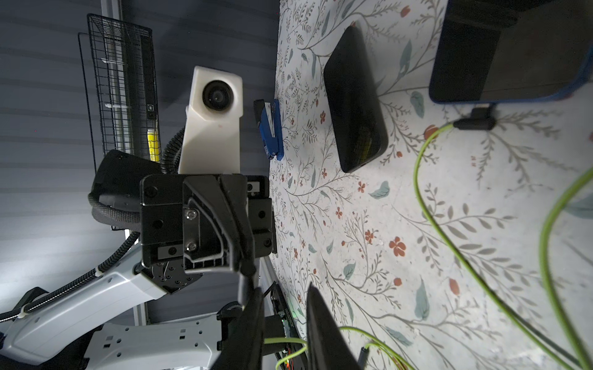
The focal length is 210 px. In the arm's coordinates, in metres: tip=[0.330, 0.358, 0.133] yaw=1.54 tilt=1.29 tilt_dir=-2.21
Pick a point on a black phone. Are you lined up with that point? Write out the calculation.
Black phone: pixel (355, 109)
Where the gripper would land if lowered straight down: (465, 274)
Error right in the picture: about -0.086 m
Error up in the picture: about 0.139 m
Picture right, in the arm's axes = (cos(yaw), sin(yaw)) = (cos(1.54), sin(1.54)) = (0.031, 1.000)
Picture up, in the arm's axes = (-sin(yaw), cos(yaw)) = (-1.000, 0.031)
Move = error right * picture right + error up * picture up = -0.086 * (0.031, 1.000) + 0.139 * (-1.000, 0.031) = (-0.142, -0.082) m
New position = tip + move = (0.330, 0.358) + (-0.142, -0.082) = (0.188, 0.276) m
Distance to move = sqrt((-0.142)^2 + (-0.082)^2) = 0.164 m
Lined up (within 0.02 m)? 0.164 >= 0.02, so no
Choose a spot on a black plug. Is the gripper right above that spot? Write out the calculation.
Black plug: pixel (480, 121)
Where the gripper would land if lowered straight down: (465, 274)
Error right in the picture: about 0.020 m
Error up in the picture: about 0.088 m
Picture right, in the arm's axes = (cos(yaw), sin(yaw)) = (cos(1.54), sin(1.54)) = (0.031, 1.000)
Picture up, in the arm's axes = (-sin(yaw), cos(yaw)) = (-1.000, 0.031)
Move = error right * picture right + error up * picture up = 0.020 * (0.031, 1.000) + 0.088 * (-1.000, 0.031) = (-0.087, 0.023) m
New position = tip + move = (0.330, 0.358) + (-0.087, 0.023) = (0.243, 0.381) m
Distance to move = sqrt((-0.087)^2 + 0.023^2) = 0.090 m
Lined up (within 0.02 m)? 0.090 >= 0.02, so no
